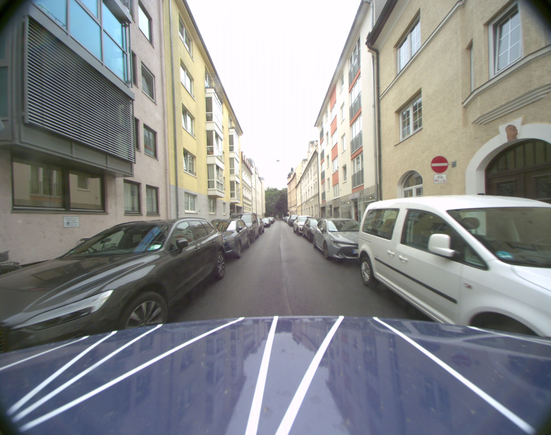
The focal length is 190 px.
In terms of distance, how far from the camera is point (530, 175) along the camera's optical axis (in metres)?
4.63

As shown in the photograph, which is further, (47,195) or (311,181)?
(311,181)

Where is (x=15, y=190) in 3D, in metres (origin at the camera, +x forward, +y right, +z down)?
(4.53, -6.11, -0.67)

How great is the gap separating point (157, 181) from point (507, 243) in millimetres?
11301

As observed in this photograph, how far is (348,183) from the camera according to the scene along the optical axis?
16.3 meters

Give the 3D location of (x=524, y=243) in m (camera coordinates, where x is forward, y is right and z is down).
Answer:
(2.67, 3.43, 0.34)

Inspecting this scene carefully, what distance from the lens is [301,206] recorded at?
52.4 m

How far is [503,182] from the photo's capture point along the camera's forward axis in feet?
17.2

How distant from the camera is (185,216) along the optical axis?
11.7 meters

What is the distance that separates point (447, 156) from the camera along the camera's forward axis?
6.59 meters

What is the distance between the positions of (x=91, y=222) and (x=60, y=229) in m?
0.88

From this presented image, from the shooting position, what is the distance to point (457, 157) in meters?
6.26

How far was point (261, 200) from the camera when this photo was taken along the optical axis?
58748 mm

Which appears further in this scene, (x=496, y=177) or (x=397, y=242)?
(x=496, y=177)

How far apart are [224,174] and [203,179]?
595 centimetres

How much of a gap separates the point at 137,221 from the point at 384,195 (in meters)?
12.1

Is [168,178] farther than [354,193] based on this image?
No

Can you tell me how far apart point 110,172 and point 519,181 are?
11256 millimetres

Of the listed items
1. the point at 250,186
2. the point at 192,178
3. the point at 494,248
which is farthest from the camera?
the point at 250,186

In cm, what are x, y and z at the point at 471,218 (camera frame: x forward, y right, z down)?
(224, 226, -1)

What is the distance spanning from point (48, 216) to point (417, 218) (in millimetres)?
8008

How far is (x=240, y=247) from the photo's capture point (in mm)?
8025

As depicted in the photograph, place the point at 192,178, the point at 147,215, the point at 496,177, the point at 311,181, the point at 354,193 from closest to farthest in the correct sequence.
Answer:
the point at 496,177, the point at 147,215, the point at 192,178, the point at 354,193, the point at 311,181
